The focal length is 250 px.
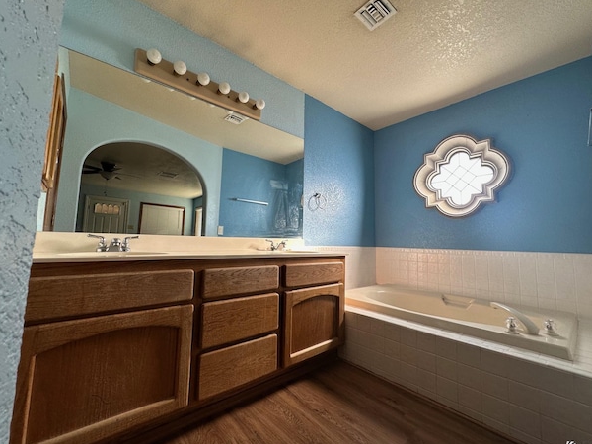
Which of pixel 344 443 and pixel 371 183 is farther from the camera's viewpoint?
pixel 371 183

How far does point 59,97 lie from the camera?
119 centimetres

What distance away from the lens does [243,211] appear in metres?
1.94

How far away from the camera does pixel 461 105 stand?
2356 mm

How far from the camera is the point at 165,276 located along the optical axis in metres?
1.10

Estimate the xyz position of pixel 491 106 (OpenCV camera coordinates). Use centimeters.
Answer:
(172, -102, 217)

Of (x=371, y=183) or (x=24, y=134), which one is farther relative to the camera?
(x=371, y=183)

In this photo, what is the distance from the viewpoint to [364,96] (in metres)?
2.35

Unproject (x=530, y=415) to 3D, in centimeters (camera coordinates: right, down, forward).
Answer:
(103, 85, 111)

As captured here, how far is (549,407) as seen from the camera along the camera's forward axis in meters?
1.07

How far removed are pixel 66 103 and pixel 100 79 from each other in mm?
221

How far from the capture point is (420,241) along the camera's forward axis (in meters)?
2.56

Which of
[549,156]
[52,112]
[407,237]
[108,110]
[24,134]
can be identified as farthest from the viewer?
[407,237]

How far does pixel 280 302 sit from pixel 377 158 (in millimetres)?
2227

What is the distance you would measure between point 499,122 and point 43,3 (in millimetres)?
2808

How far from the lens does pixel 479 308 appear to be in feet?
6.45

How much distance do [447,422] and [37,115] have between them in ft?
6.03

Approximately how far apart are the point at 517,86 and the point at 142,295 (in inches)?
119

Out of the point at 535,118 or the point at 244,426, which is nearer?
the point at 244,426

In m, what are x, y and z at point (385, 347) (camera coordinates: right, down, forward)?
(0.58, 0.82, 1.63)

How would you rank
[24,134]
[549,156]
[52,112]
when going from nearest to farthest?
[24,134]
[52,112]
[549,156]

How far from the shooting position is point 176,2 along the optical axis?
1.48 meters

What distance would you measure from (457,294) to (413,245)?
59 centimetres
